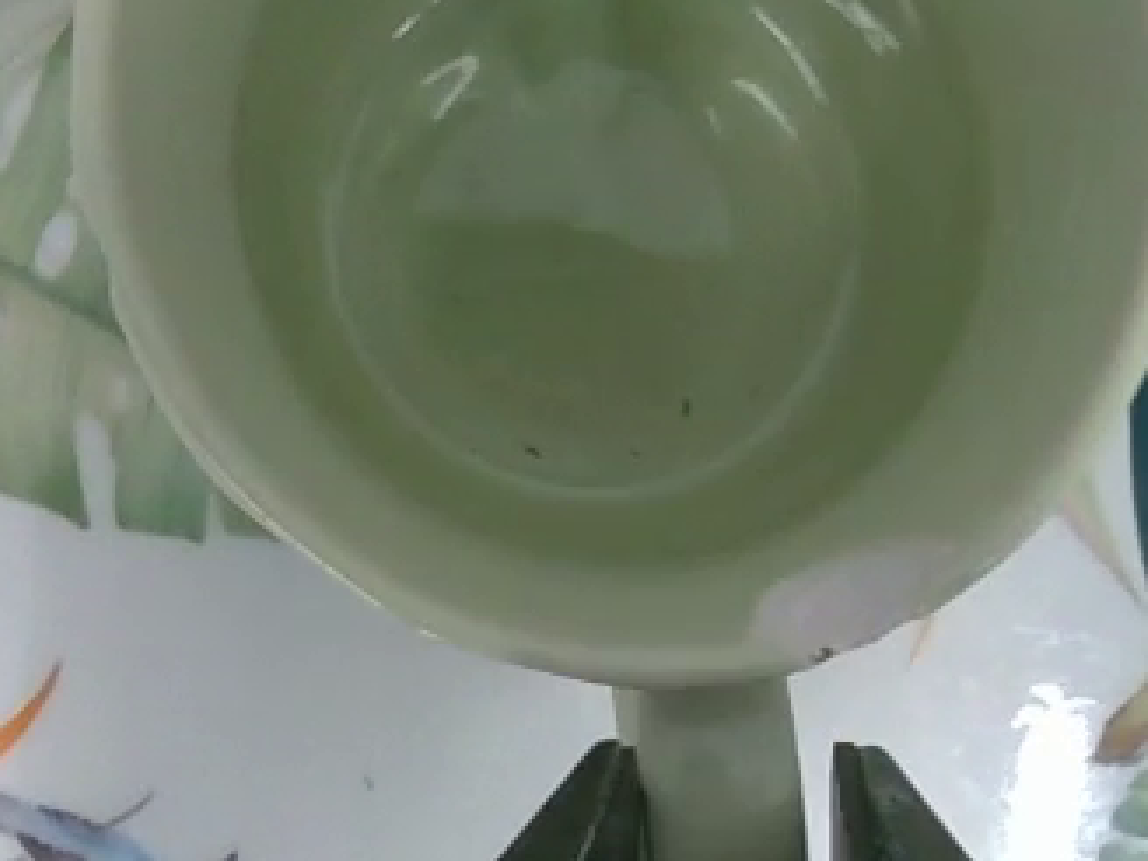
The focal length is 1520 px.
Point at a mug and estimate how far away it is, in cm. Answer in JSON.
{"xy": [635, 64], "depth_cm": 14.9}
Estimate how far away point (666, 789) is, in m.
0.14
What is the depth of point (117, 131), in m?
0.11
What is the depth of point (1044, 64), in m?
0.13
